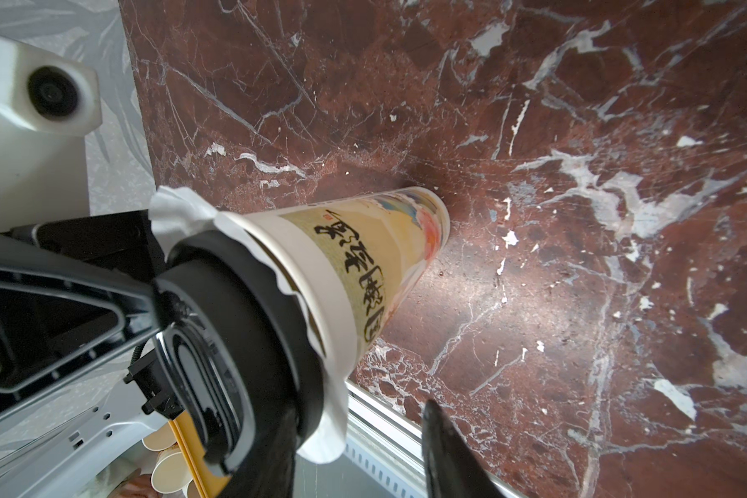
Side of the black round lid at x=245, y=311 with respect to the end effector: left or right?
left

If we only count the gripper's forward direction, how far is the black round lid at x=245, y=311 from the fingertips?
8 mm

up or down, gripper frame, gripper line to the black round lid at x=245, y=311, how far
up by 33 mm

